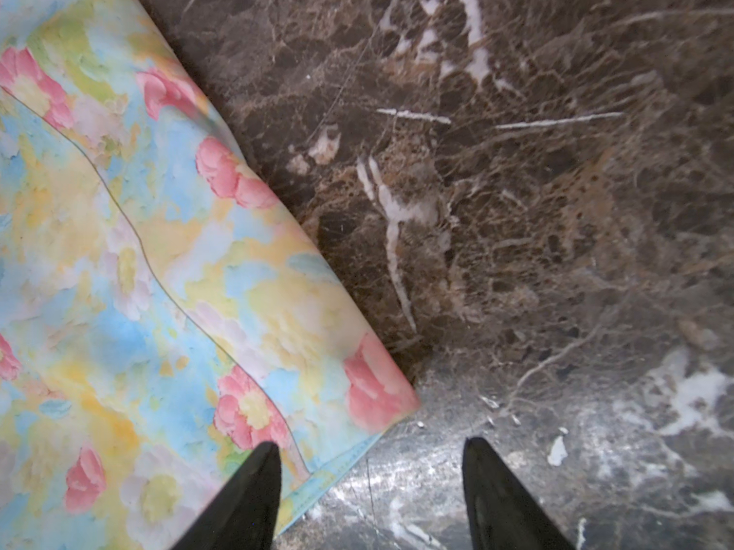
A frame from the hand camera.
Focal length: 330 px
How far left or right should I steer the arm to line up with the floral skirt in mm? left by 125
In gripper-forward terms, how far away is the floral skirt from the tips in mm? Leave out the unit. 78
